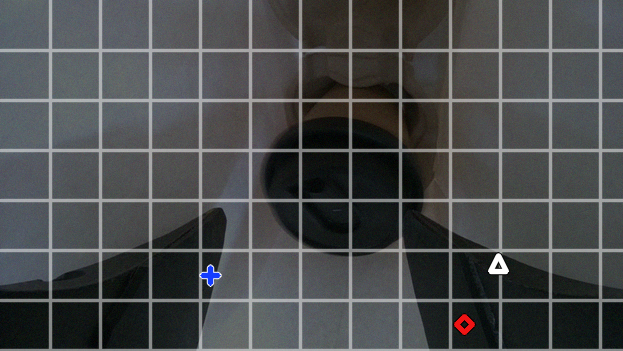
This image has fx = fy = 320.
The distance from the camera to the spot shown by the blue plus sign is 13 cm.
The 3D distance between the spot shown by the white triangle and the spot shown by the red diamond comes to 2 cm.
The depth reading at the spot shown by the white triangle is 9 cm.
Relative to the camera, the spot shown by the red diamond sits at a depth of 9 cm.
